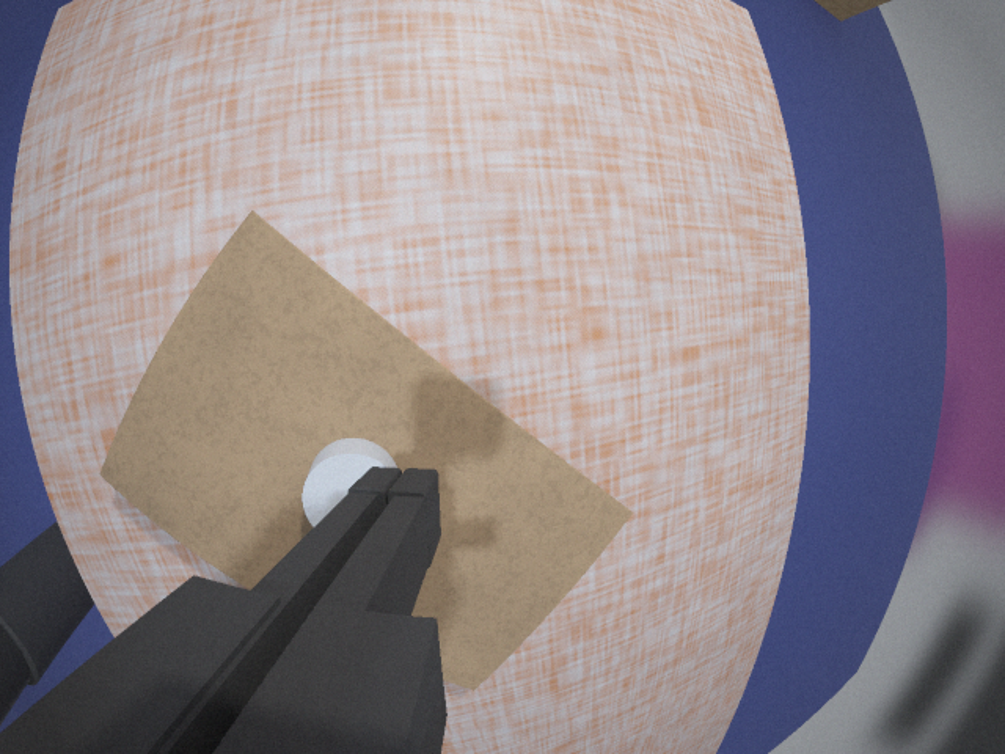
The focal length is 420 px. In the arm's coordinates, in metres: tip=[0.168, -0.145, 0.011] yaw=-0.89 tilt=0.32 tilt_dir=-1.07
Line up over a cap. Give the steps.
Cap: pixel (339, 473)
Spot straight below the gripper: (394, 444)
Offset right in the image ≈ -0.024 m
Offset up in the image ≈ -0.004 m
Image right, in the arm's axes = (cos(yaw), sin(yaw)) = (cos(-0.89), sin(-0.89)) = (0.629, -0.777)
Image up, in the arm's axes = (-sin(yaw), cos(yaw)) = (0.777, 0.629)
Move = offset right * image right + offset up * image up = -0.024 * (0.629, -0.777) + (-0.004) * (0.777, 0.629) = (-0.018, 0.016) m
Target = tip + move = (0.168, -0.145) + (-0.018, 0.016) = (0.150, -0.129) m
Distance to move = sqrt((-0.018)^2 + 0.016^2) = 0.024 m
Lined up already (within 0.02 m)? 0.024 >= 0.02, so no
